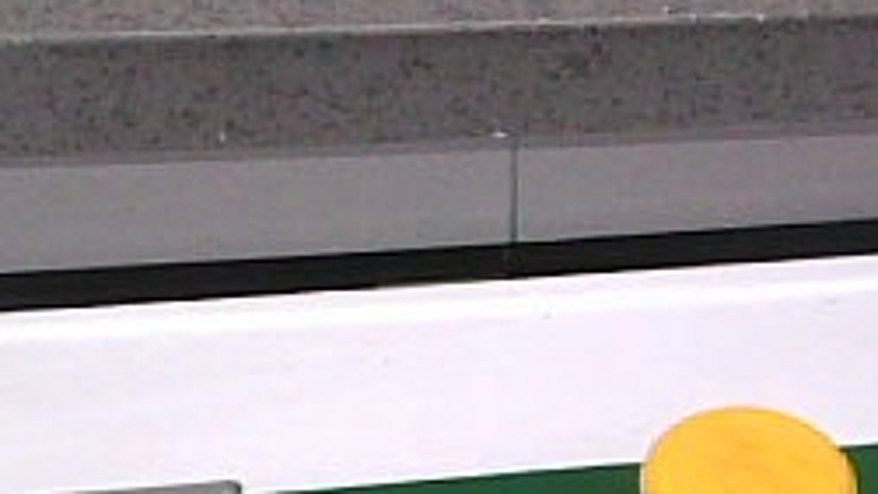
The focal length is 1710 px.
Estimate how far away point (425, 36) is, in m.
0.51
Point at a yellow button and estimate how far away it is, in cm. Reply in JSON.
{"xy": [753, 488], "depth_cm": 28.7}
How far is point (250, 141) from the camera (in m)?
0.53
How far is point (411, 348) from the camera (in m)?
0.55
